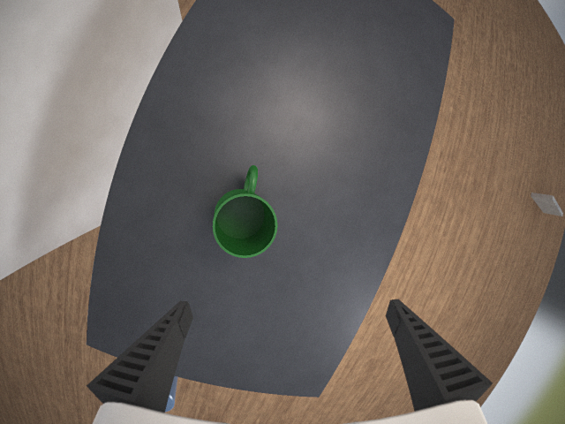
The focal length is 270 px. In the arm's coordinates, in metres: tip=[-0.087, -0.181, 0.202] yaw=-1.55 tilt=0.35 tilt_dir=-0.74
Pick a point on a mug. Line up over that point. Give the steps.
Mug: at (244, 220)
Where the gripper would land: (241, 214)
Gap right in the picture ~ 0.006 m
Gap up in the picture ~ -0.009 m
Picture right, in the arm's axes = (cos(yaw), sin(yaw)) = (cos(-1.55), sin(-1.55)) = (0.021, -1.000)
Picture up, in the arm's axes = (-sin(yaw), cos(yaw)) = (1.000, 0.021)
Move = gap right * picture right + gap up * picture up = 0.006 * (0.021, -1.000) + (-0.009) * (1.000, 0.021) = (-0.009, -0.006) m
New position = tip + move = (-0.087, -0.181) + (-0.009, -0.006) = (-0.096, -0.187) m
Distance to move = sqrt((-0.009)**2 + (-0.006)**2) = 0.011 m
Lined up before moving (within 0.02 m)? 0.011 < 0.02, so yes
